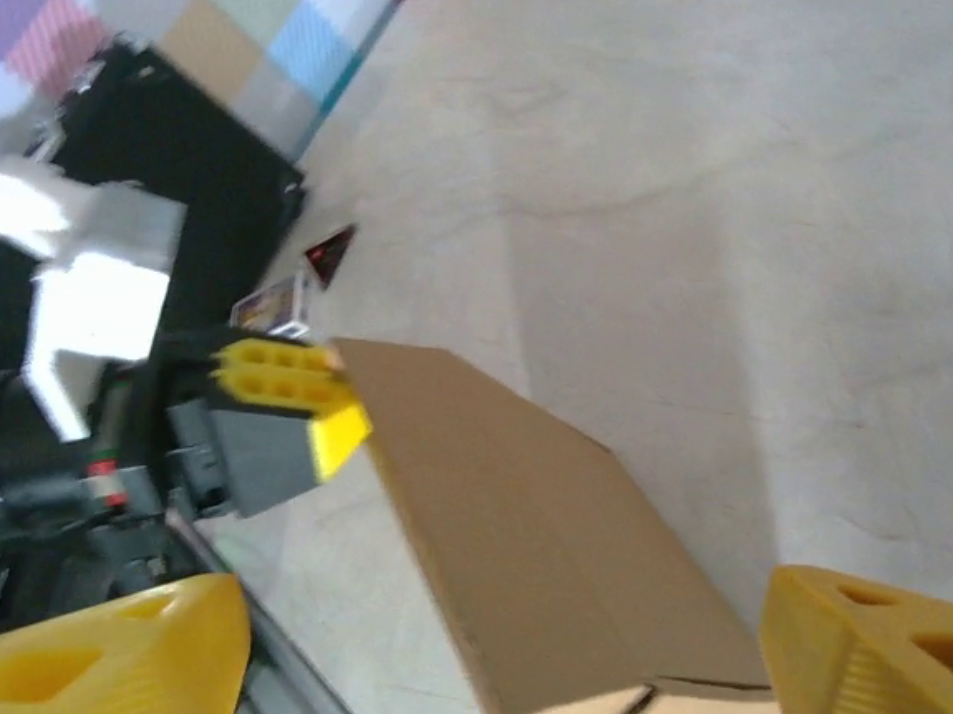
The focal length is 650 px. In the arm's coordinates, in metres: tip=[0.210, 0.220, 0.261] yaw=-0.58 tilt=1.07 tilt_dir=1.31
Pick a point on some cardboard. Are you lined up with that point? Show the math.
Cardboard: at (600, 645)
Where the gripper would land, going straight down: (745, 677)
Offset right in the image ~ -0.020 m
Offset up in the image ~ 0.005 m
Image right, in the arm's axes = (cos(yaw), sin(yaw)) = (cos(-0.58), sin(-0.58)) = (0.836, -0.548)
Image up, in the arm's axes = (-sin(yaw), cos(yaw)) = (0.548, 0.836)
Move = offset right * image right + offset up * image up = -0.020 * (0.836, -0.548) + 0.005 * (0.548, 0.836) = (-0.014, 0.015) m
Goal = tip + move = (0.210, 0.220) + (-0.014, 0.015) = (0.196, 0.235) m
Distance to move = sqrt((-0.014)**2 + 0.015**2) = 0.021 m
Lined up (within 0.02 m)? 0.021 >= 0.02, so no
